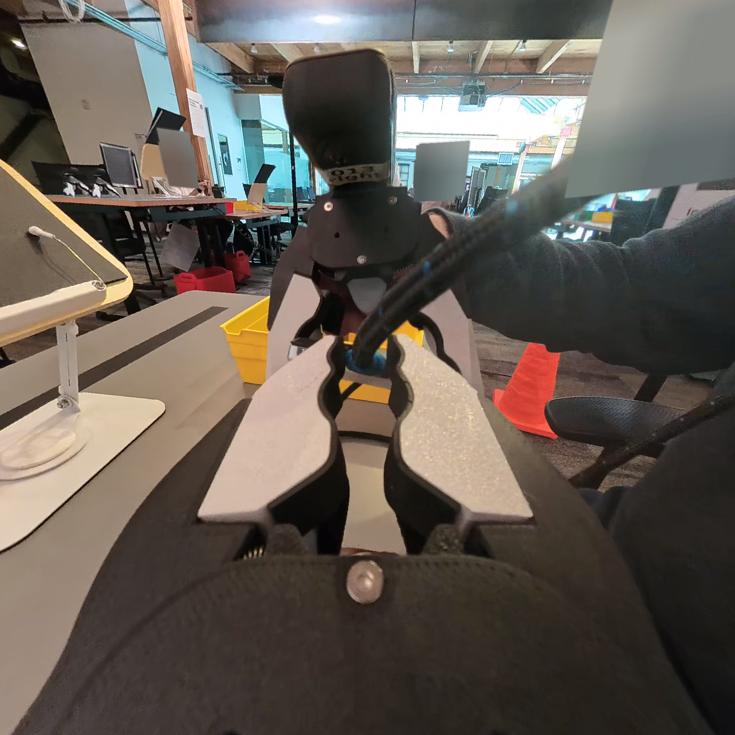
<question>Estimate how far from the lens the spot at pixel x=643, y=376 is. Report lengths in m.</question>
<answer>I'd say 2.006 m.</answer>
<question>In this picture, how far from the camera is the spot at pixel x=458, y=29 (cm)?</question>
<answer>About 316.2 cm from the camera.</answer>
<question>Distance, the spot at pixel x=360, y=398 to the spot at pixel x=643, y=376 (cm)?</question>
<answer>My estimate is 236.8 cm.</answer>
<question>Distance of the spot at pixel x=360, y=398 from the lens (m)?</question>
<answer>0.475 m.</answer>
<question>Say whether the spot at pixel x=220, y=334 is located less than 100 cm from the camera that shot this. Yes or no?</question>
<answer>Yes.</answer>
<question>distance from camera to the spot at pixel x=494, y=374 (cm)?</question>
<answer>It's about 198.8 cm away.</answer>
